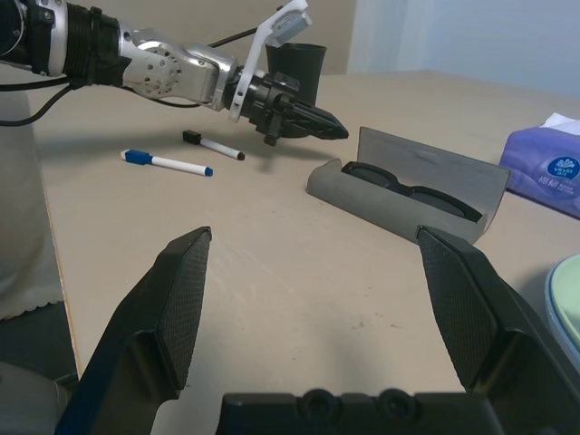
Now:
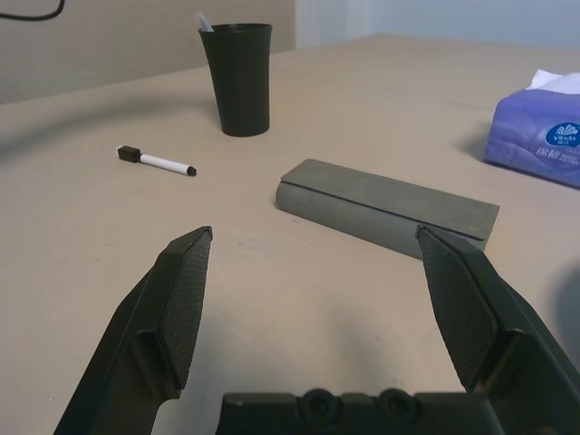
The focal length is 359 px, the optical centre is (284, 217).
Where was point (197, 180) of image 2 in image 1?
[245, 165]
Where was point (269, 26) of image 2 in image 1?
[324, 48]
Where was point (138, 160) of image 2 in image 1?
[198, 143]
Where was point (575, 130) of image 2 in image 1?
[573, 164]
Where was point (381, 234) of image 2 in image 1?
[388, 220]
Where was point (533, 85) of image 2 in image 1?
[546, 124]
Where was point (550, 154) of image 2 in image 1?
[550, 183]
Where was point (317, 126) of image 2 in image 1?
[353, 138]
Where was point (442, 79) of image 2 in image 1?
[477, 115]
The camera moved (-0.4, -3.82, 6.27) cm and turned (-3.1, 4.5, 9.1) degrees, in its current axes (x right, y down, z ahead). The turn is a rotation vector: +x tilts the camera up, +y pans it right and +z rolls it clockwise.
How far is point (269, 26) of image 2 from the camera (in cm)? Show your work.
Same point in image 1: (324, 48)
Lens distortion: small
Corrected for the turn = (324, 48) rotated by (3.1, -4.5, -9.1) degrees = (267, 22)
Parallax in y = 22 - 26 = -4 px, too small to triangulate
Estimated depth ~ 40.2 cm
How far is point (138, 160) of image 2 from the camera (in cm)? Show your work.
Same point in image 1: (198, 143)
Lens distortion: small
Corrected for the turn = (198, 143) rotated by (3.1, -4.5, -9.1) degrees = (154, 138)
Parallax in y = 138 - 160 = -22 px
Pixels from centre = 138 - 217 = -79 px
Depth = (focal length * move down - pixels from centre * move ahead) / parallax = (359 * (-3.82) - (-79) * 6.27) / (-22) = (-1371.38 - (-495.33)) / (-22) = -876.05 / (-22) = 39.8 cm
